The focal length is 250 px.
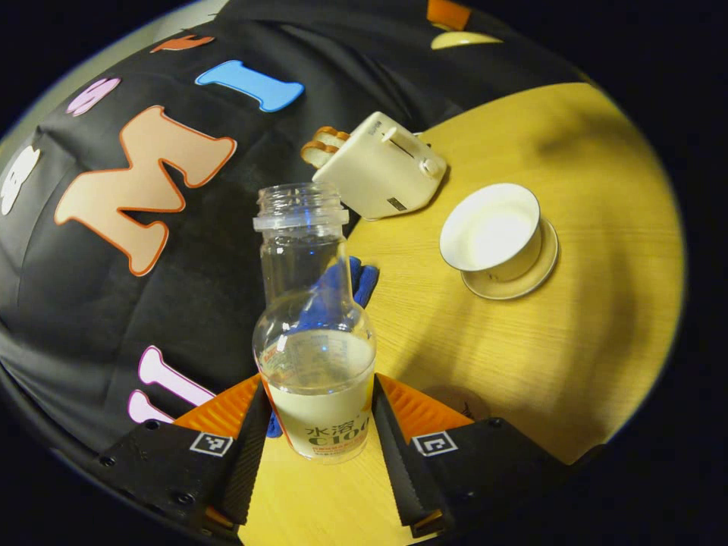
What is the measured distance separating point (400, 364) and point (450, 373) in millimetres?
54

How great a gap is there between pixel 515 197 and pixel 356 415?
0.20 meters

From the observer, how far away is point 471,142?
1.145 feet

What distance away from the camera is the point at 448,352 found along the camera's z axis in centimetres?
17.6

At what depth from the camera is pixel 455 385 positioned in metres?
0.15

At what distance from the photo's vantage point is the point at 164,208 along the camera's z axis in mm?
322

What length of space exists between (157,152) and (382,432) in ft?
1.92

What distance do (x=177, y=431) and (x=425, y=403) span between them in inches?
4.36

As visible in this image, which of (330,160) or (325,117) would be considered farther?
(325,117)

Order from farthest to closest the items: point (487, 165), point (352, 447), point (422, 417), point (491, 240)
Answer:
point (487, 165), point (491, 240), point (352, 447), point (422, 417)

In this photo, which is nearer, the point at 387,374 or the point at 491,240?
the point at 491,240

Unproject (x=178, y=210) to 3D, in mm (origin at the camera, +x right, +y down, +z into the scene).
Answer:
(-336, -137, 338)

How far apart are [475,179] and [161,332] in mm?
614

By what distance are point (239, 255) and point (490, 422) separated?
464 millimetres

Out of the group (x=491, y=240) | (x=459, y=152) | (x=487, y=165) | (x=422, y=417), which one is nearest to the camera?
(x=422, y=417)

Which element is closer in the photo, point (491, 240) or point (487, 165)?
point (491, 240)

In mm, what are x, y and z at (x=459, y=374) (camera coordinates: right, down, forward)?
(73, 82, 154)

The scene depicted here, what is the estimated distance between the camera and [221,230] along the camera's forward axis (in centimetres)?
39.3

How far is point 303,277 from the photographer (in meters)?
0.09

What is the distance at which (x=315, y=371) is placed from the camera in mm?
89

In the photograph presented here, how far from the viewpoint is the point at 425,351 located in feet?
0.64

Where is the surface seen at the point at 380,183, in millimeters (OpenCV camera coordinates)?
(26, -139, 315)

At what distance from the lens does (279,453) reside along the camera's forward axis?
0.23 meters
